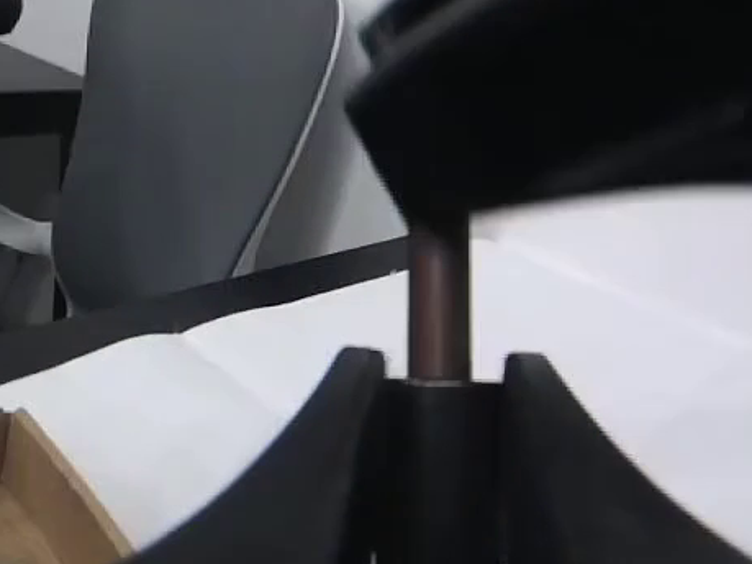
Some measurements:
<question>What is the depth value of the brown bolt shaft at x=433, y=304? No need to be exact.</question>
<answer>Roughly 11 centimeters.</answer>
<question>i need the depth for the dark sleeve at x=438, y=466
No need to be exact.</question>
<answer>About 10 centimeters from the camera.</answer>
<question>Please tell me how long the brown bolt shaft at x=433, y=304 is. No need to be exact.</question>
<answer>It measures roughly 2 centimeters.</answer>
